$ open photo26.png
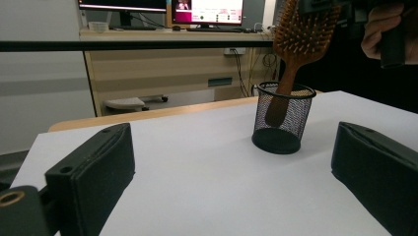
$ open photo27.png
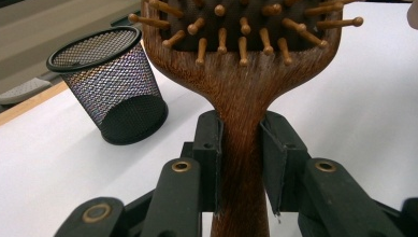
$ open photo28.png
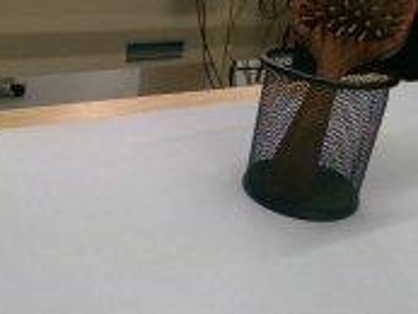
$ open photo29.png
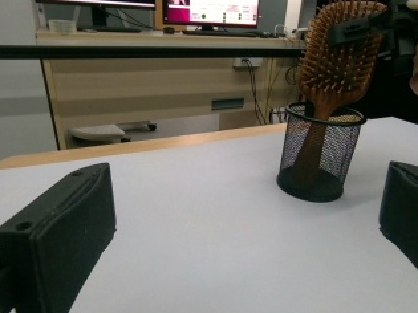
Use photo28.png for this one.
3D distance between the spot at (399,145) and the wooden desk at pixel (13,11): 115.4 centimetres
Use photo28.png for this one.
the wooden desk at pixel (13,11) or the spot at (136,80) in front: the wooden desk at pixel (13,11)
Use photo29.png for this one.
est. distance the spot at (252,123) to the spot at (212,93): 36.1 centimetres
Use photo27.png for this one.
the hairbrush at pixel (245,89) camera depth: 8.0 centimetres
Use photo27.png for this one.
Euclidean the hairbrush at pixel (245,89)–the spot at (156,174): 16.0 centimetres
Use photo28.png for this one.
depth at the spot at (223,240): 32.9 centimetres
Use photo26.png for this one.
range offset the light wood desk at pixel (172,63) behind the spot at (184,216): 122.2 centimetres
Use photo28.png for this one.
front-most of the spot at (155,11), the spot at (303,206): the spot at (303,206)
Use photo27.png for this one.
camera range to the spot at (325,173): 6.1 centimetres
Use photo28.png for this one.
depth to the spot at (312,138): 34.4 centimetres
